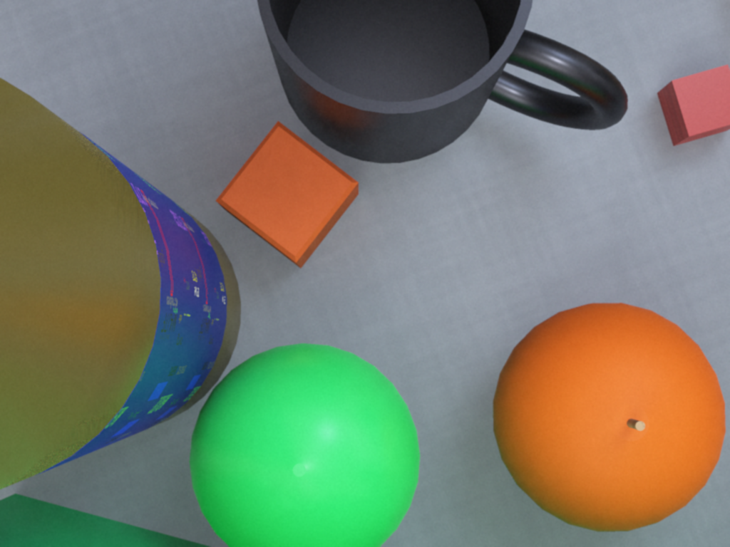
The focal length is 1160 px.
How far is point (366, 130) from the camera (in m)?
0.322
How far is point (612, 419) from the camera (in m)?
0.311
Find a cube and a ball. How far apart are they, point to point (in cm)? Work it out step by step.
Cube: pixel (289, 194), depth ~ 34.6 cm
Ball: pixel (304, 451), depth ~ 30.6 cm
Gap across the image ~ 7.1 cm
Depth gap = 34.6 - 30.6 = 4.0 cm
Total distance = sqrt(gap across the image**2 + depth gap**2) = sqrt(7.1**2 + 4.0**2) = 8.1 cm
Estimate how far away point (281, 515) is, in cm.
30.7
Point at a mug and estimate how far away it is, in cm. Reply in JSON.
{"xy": [425, 67], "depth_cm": 37.5}
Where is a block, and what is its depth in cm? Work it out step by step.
Position in the image: (697, 105)
Edges: (691, 74), (709, 135)
Span in the image = sqrt((709 - 691)**2 + (135 - 74)**2) = 64 px
Real span ~ 2.0 cm
Distance = focal length * real span / span in the image = 1160 * 2.0 / 64 = 36.2 cm
